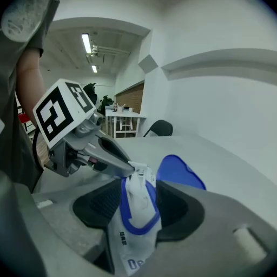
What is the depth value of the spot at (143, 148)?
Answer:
The spot at (143, 148) lies at roughly 0.343 m from the camera.
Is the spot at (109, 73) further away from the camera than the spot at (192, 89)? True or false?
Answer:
True.
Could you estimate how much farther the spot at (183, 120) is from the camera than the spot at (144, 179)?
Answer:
The distance from the camera to the spot at (183, 120) exceeds that to the spot at (144, 179) by 0.651 m.
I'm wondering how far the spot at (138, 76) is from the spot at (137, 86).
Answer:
Taking depth into account, the spot at (137, 86) and the spot at (138, 76) are 0.394 m apart.
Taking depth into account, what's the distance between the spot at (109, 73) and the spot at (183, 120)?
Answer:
Taking depth into account, the spot at (109, 73) and the spot at (183, 120) are 5.702 m apart.
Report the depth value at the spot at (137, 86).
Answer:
Relative to the camera, the spot at (137, 86) sits at a depth of 1.975 m.
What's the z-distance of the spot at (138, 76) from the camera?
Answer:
The spot at (138, 76) has a depth from the camera of 1.582 m.
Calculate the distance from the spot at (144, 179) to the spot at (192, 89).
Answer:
The spot at (192, 89) lies at a distance from the spot at (144, 179) of about 0.929 m.
